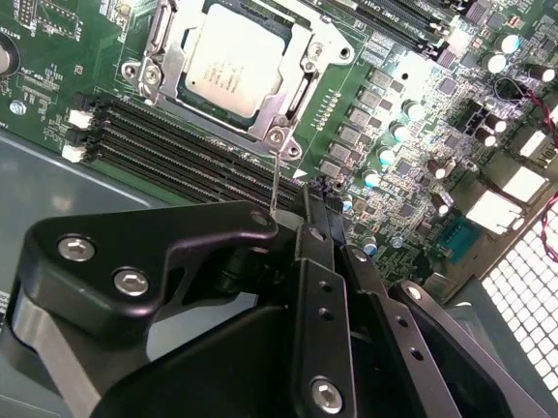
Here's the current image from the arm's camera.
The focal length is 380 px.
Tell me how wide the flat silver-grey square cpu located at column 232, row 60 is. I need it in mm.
42mm.

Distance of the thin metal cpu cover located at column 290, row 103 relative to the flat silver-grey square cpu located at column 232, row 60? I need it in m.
0.035m.

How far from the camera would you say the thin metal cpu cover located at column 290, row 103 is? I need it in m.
0.194m.

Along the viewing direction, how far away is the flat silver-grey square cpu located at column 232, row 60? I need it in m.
0.184m.

